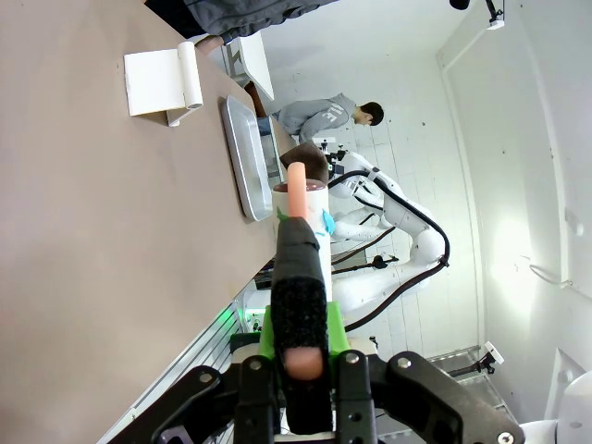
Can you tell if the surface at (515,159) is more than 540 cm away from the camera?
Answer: No
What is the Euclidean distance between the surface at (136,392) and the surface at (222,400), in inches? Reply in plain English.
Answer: The estimated distance from the surface at (222,400) to the surface at (136,392) is 12.5 in.
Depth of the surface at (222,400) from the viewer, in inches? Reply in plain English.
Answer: The depth of the surface at (222,400) is 3.8 in.
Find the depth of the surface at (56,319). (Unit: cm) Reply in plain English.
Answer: The depth of the surface at (56,319) is 24.4 cm.
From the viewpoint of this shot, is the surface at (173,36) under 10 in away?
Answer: No
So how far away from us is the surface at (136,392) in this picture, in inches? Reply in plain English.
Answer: The camera is separated from the surface at (136,392) by 13.0 in.
